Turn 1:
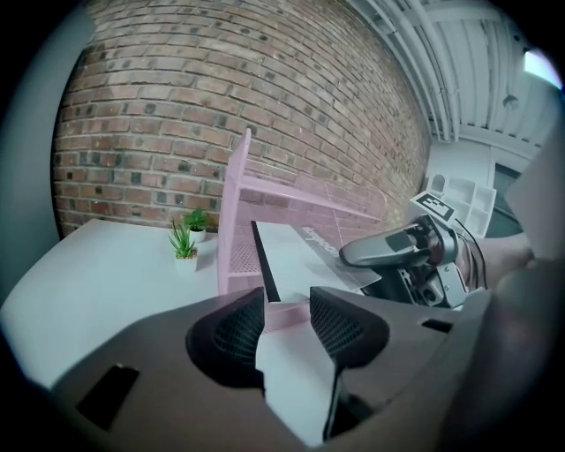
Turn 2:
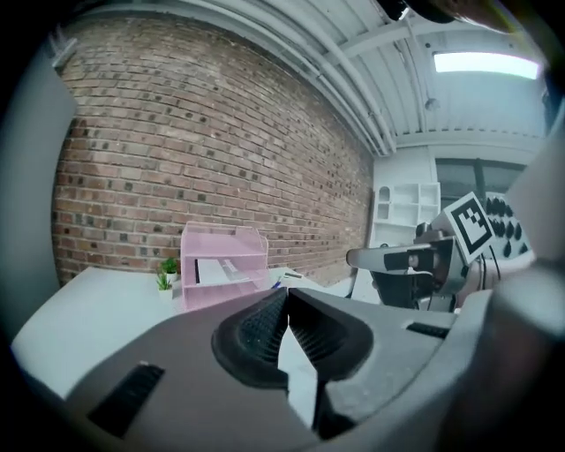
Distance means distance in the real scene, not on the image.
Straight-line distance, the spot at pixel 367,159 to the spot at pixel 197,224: 2.530m.
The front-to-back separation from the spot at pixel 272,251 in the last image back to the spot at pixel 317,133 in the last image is 0.166m.
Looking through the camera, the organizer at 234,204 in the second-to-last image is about 0.100m away.
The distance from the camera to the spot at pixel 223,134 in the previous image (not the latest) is 0.373m.
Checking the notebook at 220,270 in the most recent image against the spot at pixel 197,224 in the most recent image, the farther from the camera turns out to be the spot at pixel 197,224 in the most recent image.
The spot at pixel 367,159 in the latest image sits 1.939m from the camera.
